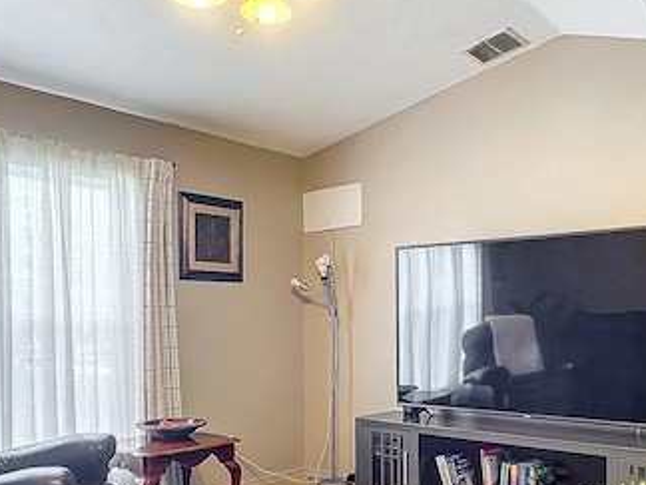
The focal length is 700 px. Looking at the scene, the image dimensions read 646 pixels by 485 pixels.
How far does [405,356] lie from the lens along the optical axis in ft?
12.8

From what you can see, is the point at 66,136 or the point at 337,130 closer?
the point at 66,136

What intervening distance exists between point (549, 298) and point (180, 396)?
2098 mm

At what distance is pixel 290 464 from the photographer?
461 centimetres

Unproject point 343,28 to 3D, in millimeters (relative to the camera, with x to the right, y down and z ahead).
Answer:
(97, -977, 3325)

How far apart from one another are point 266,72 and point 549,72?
152 cm

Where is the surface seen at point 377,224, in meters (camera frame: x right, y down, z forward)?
(0.35, -0.10, 4.48)

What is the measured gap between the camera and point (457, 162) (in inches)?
164

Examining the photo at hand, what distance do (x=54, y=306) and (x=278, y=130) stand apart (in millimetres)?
1763

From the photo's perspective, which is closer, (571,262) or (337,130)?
(571,262)

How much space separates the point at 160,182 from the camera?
3.92 m

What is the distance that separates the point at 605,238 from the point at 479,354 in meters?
0.86

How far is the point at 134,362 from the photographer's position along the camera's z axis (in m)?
3.73

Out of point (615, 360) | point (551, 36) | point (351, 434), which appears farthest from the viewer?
point (351, 434)

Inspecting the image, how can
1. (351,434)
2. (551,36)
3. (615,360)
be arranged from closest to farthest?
(615,360)
(551,36)
(351,434)

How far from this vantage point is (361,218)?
4552mm

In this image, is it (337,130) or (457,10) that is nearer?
(457,10)

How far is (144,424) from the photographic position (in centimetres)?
343

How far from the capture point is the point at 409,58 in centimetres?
374

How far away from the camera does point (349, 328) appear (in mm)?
4560

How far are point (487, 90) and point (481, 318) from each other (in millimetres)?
1346

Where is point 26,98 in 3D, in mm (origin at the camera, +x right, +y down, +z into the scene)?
(-1443, -689, 3465)

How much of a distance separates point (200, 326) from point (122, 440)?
83 centimetres
